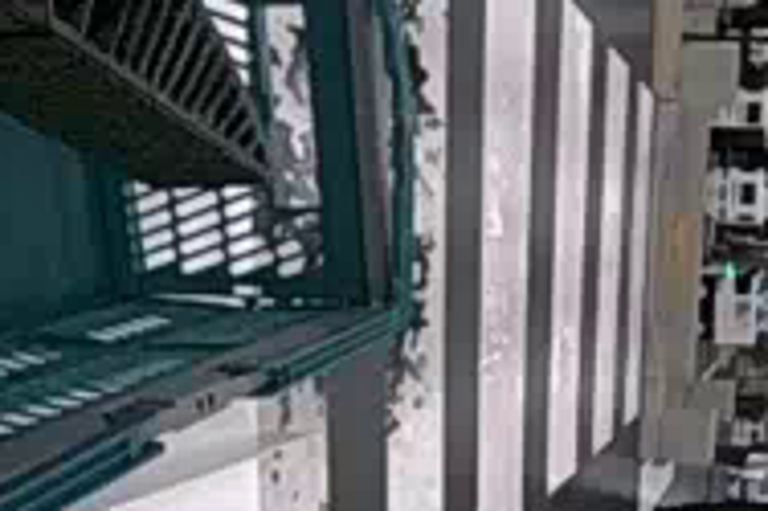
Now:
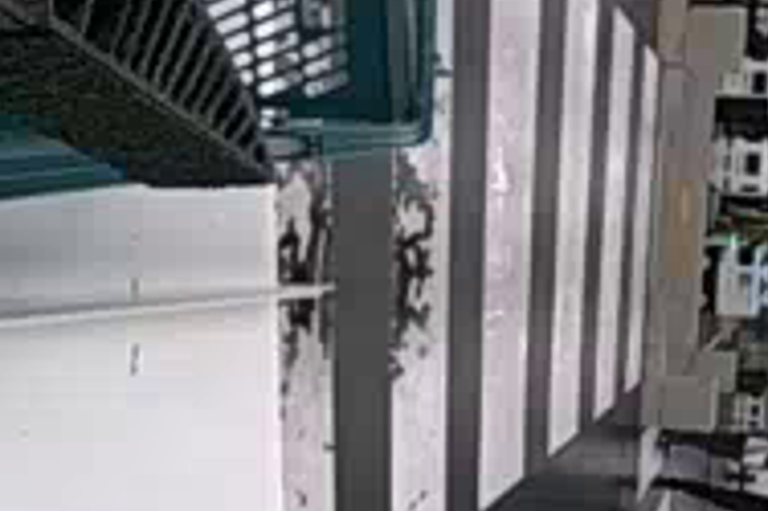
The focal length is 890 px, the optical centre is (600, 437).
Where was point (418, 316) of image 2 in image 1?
[414, 367]
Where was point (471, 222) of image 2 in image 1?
[467, 270]
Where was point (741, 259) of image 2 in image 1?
[738, 288]
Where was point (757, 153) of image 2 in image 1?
[753, 183]
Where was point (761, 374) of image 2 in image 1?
[760, 398]
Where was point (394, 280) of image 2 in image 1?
[389, 333]
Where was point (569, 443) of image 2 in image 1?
[568, 481]
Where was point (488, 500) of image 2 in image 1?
out of view
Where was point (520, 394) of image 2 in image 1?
[518, 437]
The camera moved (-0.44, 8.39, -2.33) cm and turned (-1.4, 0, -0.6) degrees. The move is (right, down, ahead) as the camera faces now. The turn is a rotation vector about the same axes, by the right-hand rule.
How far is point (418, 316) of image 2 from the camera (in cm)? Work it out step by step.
Same point in image 1: (414, 367)
Lens distortion: small
Without the rotation = (414, 367) rotated by (1.4, 0, 0.6) degrees = (414, 343)
Shift in y = 343 - 316 = 27 px
Pixels from centre = 343 - 437 = -94 px
Depth = (focal length × move down - pixels from centre × move ahead) / shift = (890 × 8.39 - (-94) × (-2.33)) / 27 = (7467.1 - 219.02) / 27 = 7248.08 / 27 = 268.4 cm
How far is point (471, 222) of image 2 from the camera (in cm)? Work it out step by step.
Same point in image 1: (467, 270)
Lens distortion: small
Without the rotation = (467, 270) rotated by (1.4, 0, 0.6) degrees = (468, 246)
Shift in y = 246 - 222 = 24 px
Pixels from centre = 246 - 437 = -191 px
Depth = (focal length × move down - pixels from centre × move ahead) / shift = (890 × 8.39 - (-191) × (-2.33)) / 24 = (7467.1 - 445.03) / 24 = 7022.07 / 24 = 292.6 cm
